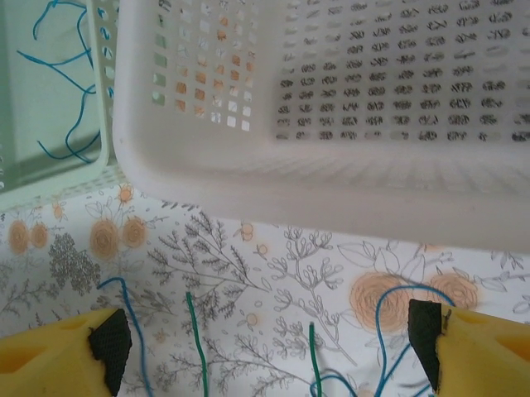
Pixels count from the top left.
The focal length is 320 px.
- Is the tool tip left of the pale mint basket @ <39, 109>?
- nope
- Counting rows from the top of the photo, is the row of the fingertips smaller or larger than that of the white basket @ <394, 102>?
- larger
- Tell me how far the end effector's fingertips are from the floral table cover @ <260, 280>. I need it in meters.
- ~0.155 meters
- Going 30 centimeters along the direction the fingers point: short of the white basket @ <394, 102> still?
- nope
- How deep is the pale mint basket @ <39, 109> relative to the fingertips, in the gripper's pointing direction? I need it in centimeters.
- ~30.4 centimeters
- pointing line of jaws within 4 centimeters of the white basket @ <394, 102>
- nope
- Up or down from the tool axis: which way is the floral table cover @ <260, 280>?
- down
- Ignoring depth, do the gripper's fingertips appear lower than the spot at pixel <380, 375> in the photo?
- nope
